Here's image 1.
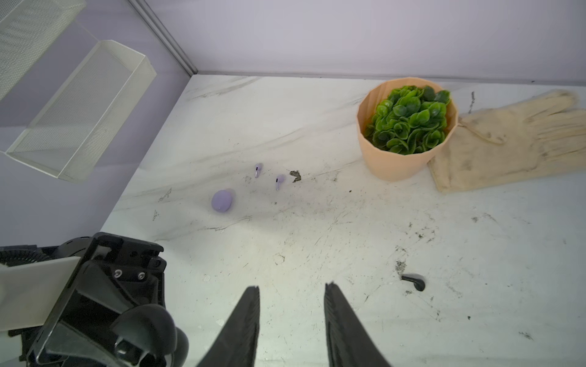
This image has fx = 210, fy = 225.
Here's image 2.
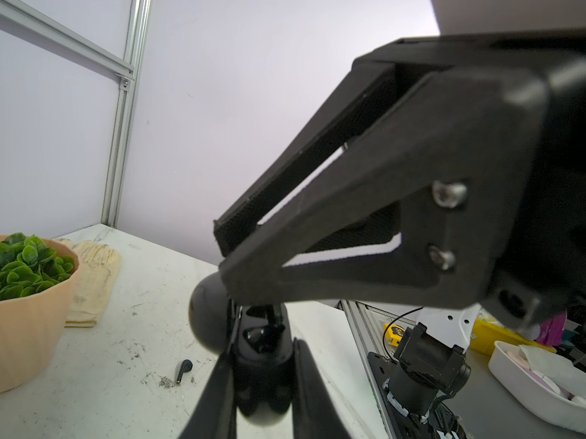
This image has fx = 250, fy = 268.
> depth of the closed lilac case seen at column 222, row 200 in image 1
0.487 metres, roughly.
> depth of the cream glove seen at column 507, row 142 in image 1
Estimated at 0.355 metres.
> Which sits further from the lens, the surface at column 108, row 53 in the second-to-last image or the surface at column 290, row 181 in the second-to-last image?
The surface at column 108, row 53 in the second-to-last image is deeper.
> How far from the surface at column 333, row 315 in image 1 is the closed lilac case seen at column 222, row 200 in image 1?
Straight line: 0.447 metres.
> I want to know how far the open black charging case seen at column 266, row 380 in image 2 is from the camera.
Roughly 0.073 metres from the viewpoint.
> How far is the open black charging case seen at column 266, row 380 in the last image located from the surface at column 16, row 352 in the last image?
Best guess: 0.321 metres.
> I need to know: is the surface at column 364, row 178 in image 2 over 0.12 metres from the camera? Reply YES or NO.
NO.
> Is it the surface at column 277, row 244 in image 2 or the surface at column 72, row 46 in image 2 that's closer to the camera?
The surface at column 277, row 244 in image 2 is nearer.
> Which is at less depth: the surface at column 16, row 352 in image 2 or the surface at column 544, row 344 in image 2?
It looks like the surface at column 16, row 352 in image 2 is nearer.
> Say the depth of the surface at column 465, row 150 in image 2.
Roughly 0.054 metres.
